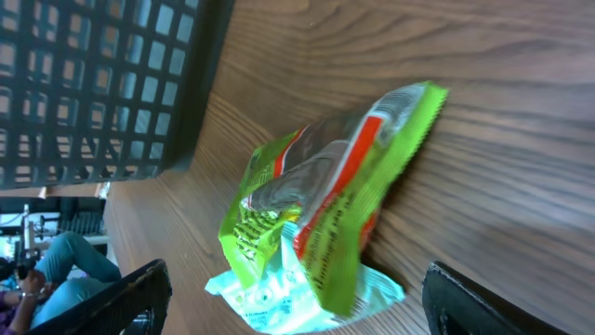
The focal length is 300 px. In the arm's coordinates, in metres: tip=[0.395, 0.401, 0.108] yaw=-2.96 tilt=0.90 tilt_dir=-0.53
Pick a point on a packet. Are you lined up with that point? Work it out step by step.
Packet: at (321, 173)
Where the gripper would land if lowered straight down: (430, 241)
Error right in the picture ≈ -0.026 m
Error up in the picture ≈ 0.037 m
Picture right, in the arm's axes = (cos(yaw), sin(yaw)) = (cos(-2.96), sin(-2.96)) = (-0.984, -0.181)
Picture up, in the arm's axes = (-sin(yaw), cos(yaw)) = (0.181, -0.984)
Move = error right * picture right + error up * picture up = -0.026 * (-0.984, -0.181) + 0.037 * (0.181, -0.984) = (0.032, -0.032) m
Goal = tip + move = (0.395, 0.401) + (0.032, -0.032) = (0.427, 0.369) m
Length of the move = sqrt(0.032^2 + (-0.032)^2) = 0.045 m
Lined up (within 0.02 m)? 0.045 >= 0.02, so no
